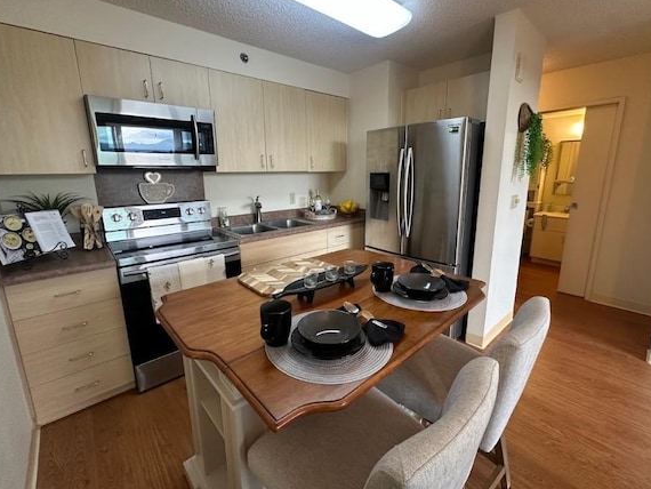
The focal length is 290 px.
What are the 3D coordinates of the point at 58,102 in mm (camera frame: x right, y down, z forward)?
(-1583, -848, 1757)

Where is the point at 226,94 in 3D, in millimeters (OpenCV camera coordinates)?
(-805, -1231, 2379)

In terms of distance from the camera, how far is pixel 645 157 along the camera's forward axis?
8.82ft

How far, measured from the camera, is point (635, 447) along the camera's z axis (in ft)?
5.04

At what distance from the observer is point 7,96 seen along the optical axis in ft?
5.32

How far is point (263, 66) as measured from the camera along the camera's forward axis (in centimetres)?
255

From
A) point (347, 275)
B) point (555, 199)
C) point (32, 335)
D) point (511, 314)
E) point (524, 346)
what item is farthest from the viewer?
point (555, 199)

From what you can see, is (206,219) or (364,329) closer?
(364,329)

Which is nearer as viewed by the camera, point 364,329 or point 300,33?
point 364,329

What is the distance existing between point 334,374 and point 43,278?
173cm

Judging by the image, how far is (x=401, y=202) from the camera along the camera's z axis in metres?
2.46

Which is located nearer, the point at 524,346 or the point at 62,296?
the point at 524,346

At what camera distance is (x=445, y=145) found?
214 cm

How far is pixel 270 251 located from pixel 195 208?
0.72m

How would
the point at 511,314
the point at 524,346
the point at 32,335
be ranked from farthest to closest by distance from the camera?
1. the point at 511,314
2. the point at 32,335
3. the point at 524,346

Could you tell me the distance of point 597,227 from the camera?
10.0 feet

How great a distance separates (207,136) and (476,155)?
207cm

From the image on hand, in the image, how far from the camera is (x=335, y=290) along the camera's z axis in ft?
4.19

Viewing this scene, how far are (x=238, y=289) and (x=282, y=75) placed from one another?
2242 millimetres

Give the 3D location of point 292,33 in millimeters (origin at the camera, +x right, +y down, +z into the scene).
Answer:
(-251, -1641, 2232)

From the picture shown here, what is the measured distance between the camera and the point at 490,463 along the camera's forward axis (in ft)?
4.94

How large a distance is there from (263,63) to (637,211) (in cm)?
384

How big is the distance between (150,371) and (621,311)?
14.2ft
